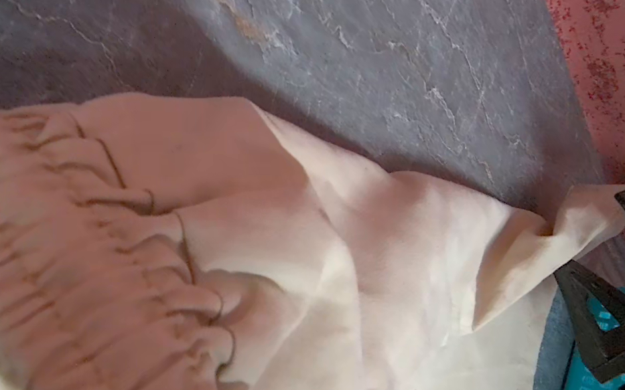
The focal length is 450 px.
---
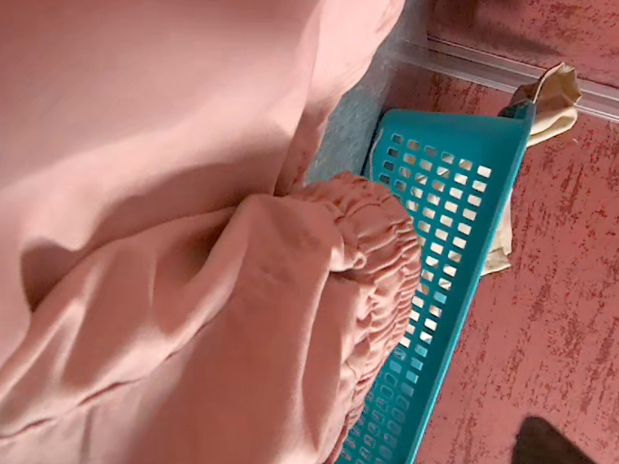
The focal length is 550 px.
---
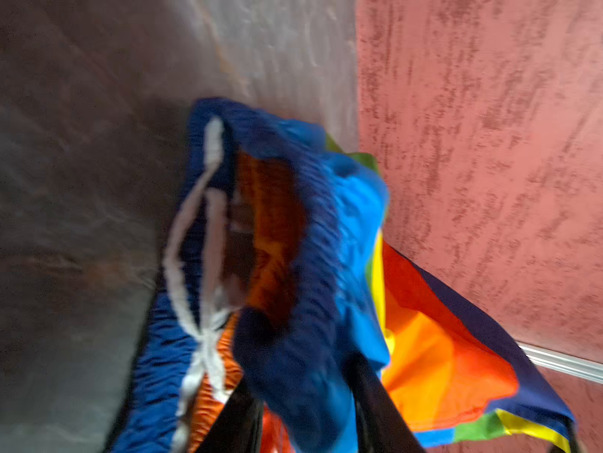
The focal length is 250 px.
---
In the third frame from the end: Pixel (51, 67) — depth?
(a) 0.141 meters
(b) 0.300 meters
a
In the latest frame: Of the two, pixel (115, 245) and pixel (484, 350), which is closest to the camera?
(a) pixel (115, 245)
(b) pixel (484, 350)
a
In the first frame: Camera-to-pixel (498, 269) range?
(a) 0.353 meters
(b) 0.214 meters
a
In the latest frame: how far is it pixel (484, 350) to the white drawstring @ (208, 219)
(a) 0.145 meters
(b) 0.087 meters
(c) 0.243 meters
c
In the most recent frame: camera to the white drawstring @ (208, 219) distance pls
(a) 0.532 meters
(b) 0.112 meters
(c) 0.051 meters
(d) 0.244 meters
b
